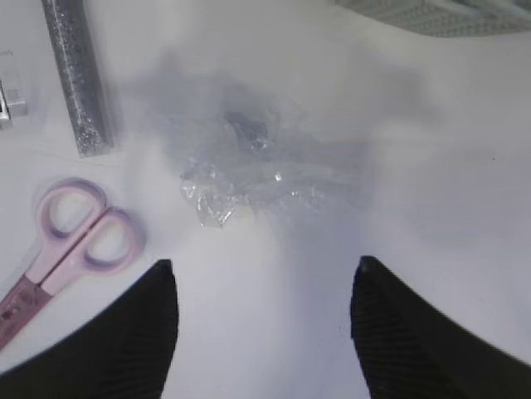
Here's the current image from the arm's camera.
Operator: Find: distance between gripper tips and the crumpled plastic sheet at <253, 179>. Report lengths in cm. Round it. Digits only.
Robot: 10
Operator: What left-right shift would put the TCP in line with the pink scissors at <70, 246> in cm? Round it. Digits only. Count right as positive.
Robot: -10
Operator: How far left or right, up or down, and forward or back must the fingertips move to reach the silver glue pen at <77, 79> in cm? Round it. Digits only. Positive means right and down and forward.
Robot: -8, -4, +10
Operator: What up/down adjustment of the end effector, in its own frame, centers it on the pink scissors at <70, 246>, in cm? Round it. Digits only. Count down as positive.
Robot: +4
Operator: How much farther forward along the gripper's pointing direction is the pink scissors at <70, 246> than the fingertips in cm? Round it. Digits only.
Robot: 8
